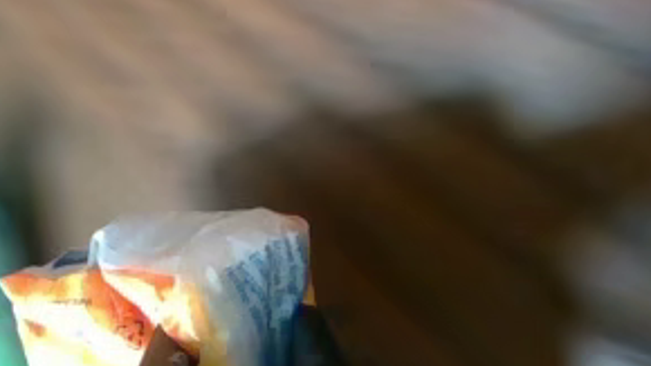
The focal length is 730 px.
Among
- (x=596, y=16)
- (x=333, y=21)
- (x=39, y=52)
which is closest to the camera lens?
(x=596, y=16)

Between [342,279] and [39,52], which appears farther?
[39,52]

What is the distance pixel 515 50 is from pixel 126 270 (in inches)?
2.17

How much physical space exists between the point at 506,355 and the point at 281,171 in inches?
1.68

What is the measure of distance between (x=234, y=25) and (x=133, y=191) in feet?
0.15

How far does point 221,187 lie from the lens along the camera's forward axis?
0.426ft

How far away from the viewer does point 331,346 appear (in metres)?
0.09

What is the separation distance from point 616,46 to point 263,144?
2.23 inches

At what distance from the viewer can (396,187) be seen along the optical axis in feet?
0.35

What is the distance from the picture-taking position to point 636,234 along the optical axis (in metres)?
0.09

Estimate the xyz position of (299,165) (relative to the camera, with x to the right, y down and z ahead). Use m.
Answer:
(-0.004, -0.003, 0.117)

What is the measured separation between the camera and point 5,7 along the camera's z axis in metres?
0.16

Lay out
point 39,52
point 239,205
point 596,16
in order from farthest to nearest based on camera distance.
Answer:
point 39,52 → point 239,205 → point 596,16

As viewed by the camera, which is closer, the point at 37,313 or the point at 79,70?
the point at 37,313

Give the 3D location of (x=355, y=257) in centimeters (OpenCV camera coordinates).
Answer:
(0.4, 1.1, 11.5)

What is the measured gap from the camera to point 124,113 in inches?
5.59

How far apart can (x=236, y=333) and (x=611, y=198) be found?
0.05 metres

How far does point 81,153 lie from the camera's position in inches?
6.14

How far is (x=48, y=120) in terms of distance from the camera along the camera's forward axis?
0.16 metres

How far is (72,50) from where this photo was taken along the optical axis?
0.485ft

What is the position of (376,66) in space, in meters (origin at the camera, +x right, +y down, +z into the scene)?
(0.007, -0.017, 0.103)

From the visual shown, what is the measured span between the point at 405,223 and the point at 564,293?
2.3 cm

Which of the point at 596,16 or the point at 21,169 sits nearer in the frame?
the point at 596,16
